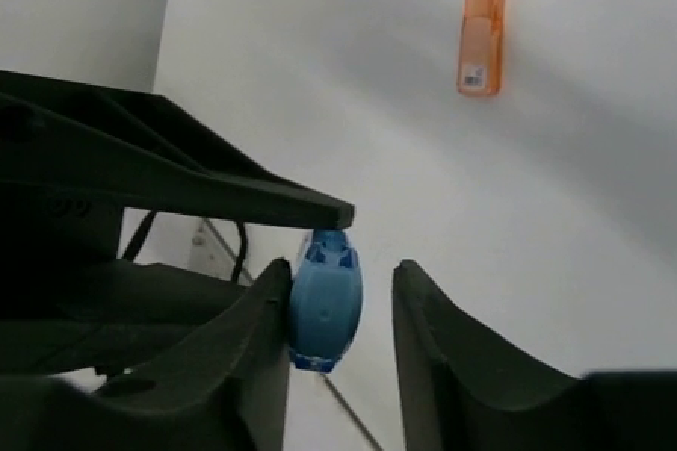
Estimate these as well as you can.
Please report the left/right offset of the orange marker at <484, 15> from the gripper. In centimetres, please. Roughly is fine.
That's 8 centimetres to the right.
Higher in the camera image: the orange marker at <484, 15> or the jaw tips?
The orange marker at <484, 15> is higher in the camera image.
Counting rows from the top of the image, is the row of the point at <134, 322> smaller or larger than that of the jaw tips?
The row number is larger for the point at <134, 322>.
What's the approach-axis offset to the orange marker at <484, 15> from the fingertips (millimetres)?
227 millimetres from the fingertips.
